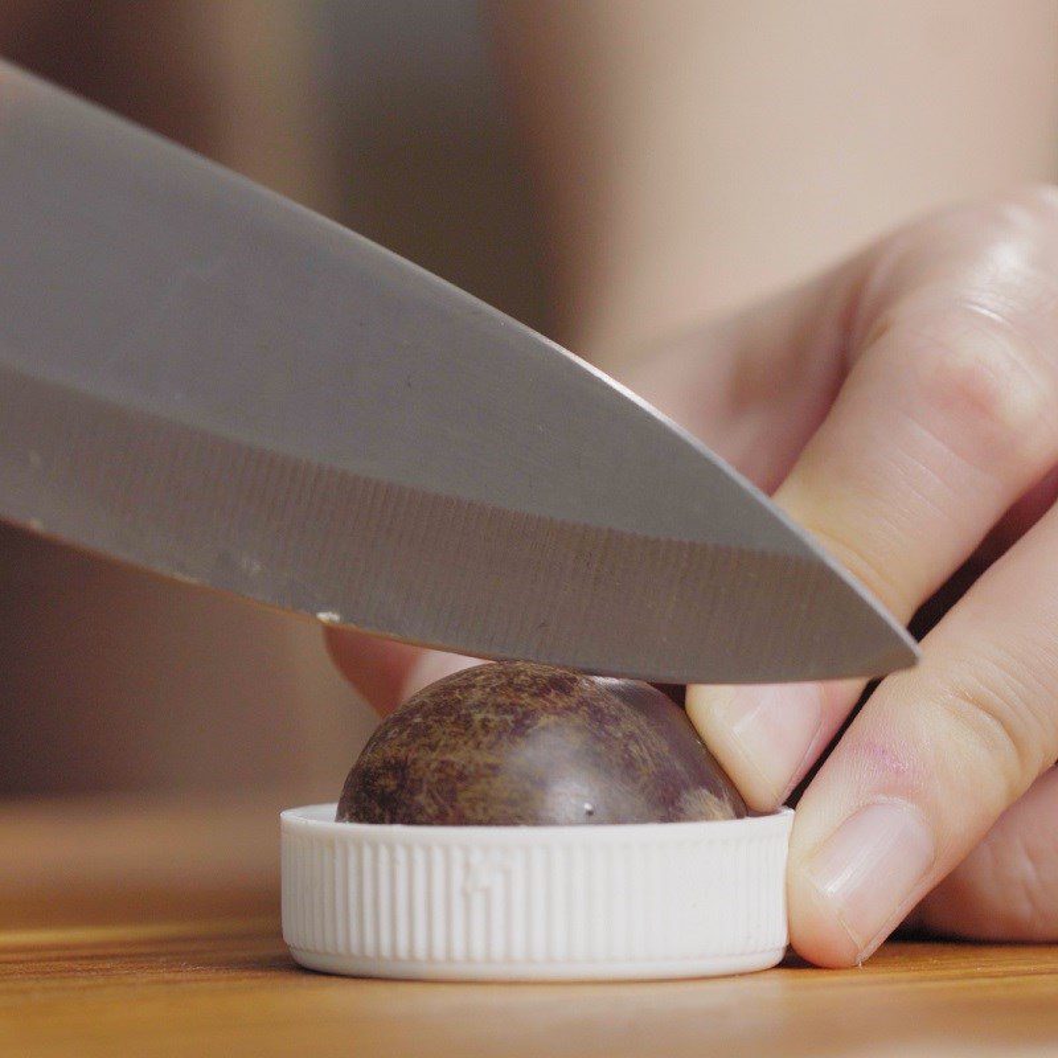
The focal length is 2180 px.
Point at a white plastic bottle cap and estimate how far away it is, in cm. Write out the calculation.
Location: (534, 899)
Opposite edges: (284, 895), (784, 899)
Size in the image = sqrt((784 - 284)^2 + (899 - 895)^2) = 500 px
Physical size: about 4.0 cm
Depth = focal length * physical size / size in the image = 2180 * 4.0 / 500 = 17.4 cm
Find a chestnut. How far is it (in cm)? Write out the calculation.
Location: (536, 757)
Opposite edges: (361, 757), (718, 765)
Size in the image = sqrt((718 - 361)^2 + (765 - 757)^2) = 357 px
Physical size: about 2.9 cm
Depth = focal length * physical size / size in the image = 2180 * 2.9 / 357 = 17.7 cm
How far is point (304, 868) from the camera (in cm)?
18.4
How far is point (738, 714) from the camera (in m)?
0.20
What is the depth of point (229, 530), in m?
0.17
